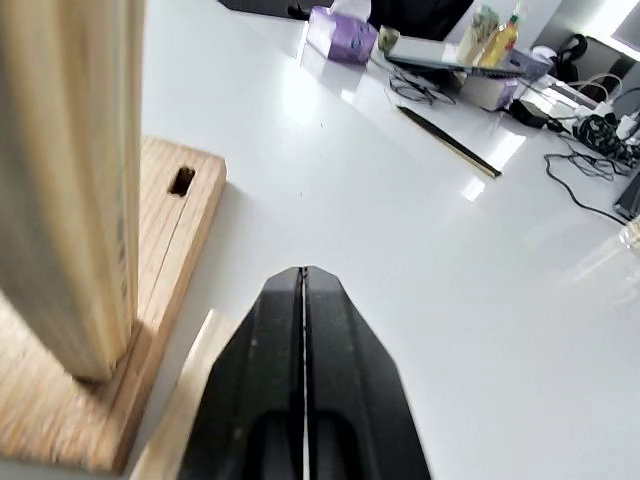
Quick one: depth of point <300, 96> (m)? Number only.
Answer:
0.474
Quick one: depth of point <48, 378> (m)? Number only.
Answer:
0.134
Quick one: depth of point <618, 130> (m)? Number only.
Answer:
0.767
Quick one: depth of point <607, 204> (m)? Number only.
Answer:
0.558
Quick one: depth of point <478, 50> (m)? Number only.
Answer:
0.978
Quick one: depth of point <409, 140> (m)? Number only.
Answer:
0.492
